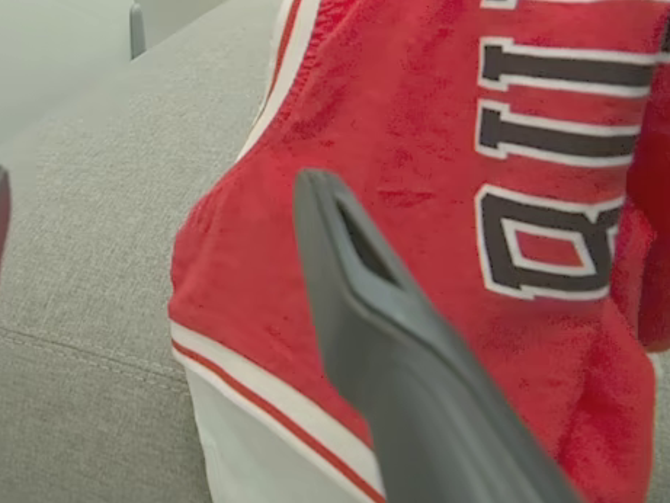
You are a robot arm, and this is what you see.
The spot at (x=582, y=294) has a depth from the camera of 18.1 cm.
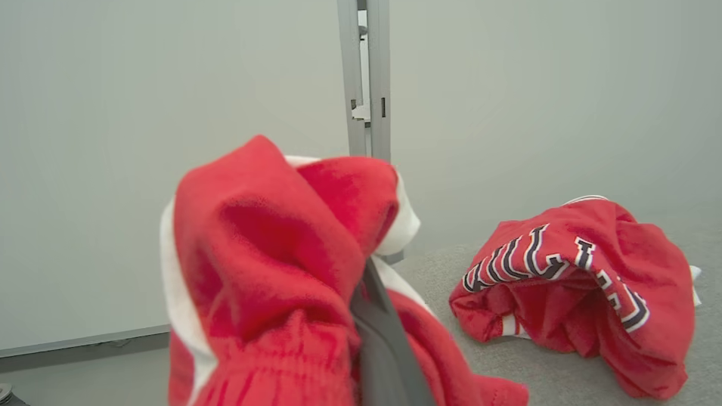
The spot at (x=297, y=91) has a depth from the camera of 64.8 cm.
